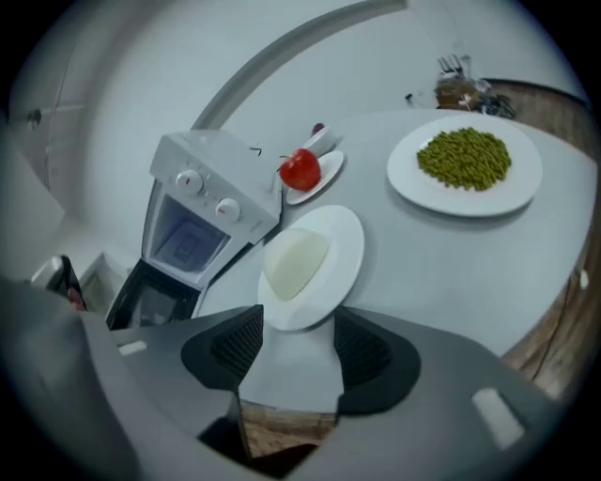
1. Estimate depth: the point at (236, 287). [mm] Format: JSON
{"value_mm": 280}
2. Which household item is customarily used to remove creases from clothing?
An iron
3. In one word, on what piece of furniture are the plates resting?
Table
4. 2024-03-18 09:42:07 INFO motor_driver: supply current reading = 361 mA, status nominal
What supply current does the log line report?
361 mA
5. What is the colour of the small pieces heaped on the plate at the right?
Green
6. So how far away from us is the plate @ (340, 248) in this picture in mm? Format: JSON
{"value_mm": 143}
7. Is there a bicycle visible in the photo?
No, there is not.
